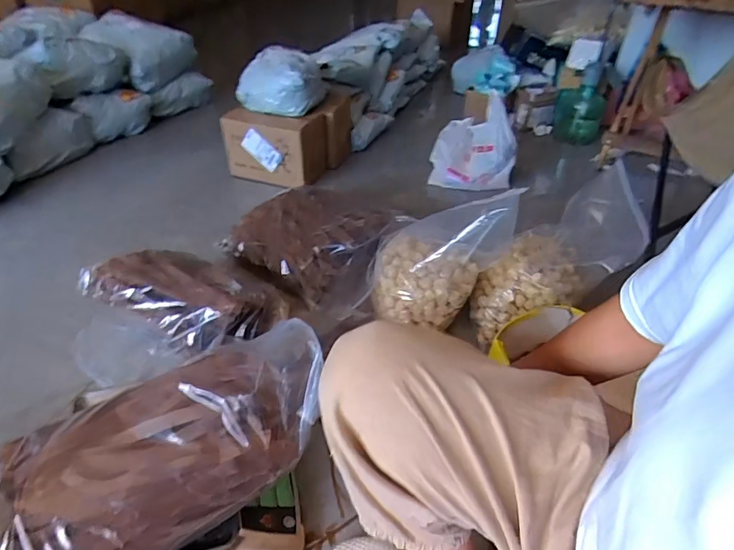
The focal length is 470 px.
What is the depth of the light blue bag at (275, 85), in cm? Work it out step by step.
Edges: (236, 87), (327, 87)
True span ≈ 29.0 cm
Span in pixels = 327 - 236 = 91 px
Distance = focal length · true span / span in pixels = 470 · 29.0 / 91 = 149.8 cm
